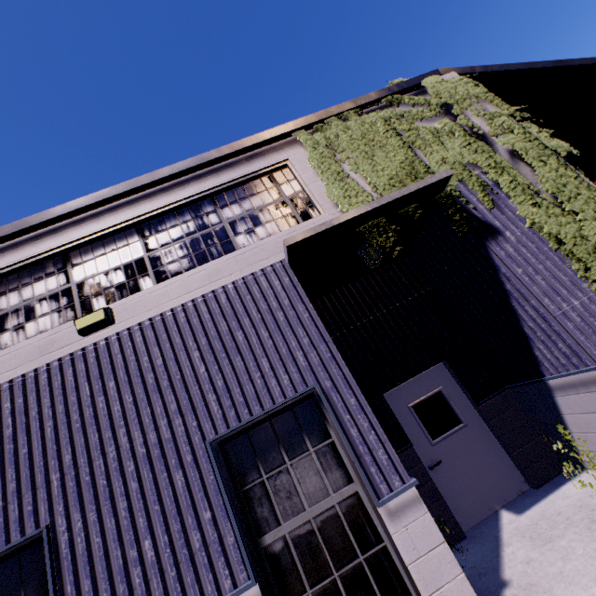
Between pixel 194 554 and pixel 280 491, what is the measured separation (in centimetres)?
110

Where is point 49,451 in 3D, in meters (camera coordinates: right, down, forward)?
(-3.13, 1.93, 3.76)

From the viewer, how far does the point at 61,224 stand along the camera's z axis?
5242 mm

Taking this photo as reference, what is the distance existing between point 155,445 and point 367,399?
3744 millimetres

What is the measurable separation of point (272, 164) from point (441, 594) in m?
6.51

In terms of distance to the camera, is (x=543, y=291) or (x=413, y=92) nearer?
(x=543, y=291)

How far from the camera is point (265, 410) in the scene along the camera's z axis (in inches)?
151

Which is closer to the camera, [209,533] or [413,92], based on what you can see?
[209,533]

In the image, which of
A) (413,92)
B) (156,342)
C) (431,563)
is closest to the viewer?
(431,563)

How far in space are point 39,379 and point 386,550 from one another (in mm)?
4967

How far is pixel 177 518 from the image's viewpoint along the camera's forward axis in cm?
343

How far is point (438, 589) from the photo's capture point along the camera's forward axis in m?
3.11

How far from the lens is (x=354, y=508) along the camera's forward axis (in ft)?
11.6

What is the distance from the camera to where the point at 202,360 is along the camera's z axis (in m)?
4.18

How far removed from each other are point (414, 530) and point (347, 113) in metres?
6.99

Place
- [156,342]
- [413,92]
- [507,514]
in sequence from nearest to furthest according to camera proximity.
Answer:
[156,342] < [507,514] < [413,92]

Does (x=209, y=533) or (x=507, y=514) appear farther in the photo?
(x=507, y=514)

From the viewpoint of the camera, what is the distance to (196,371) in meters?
4.12

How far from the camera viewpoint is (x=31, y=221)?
5.12m

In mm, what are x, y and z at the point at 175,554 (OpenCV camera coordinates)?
(-1354, 2837, 3295)

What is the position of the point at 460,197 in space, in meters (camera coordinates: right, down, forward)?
(2.82, -1.74, 5.17)

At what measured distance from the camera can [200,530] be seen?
3377mm

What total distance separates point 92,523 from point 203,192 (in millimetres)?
5041
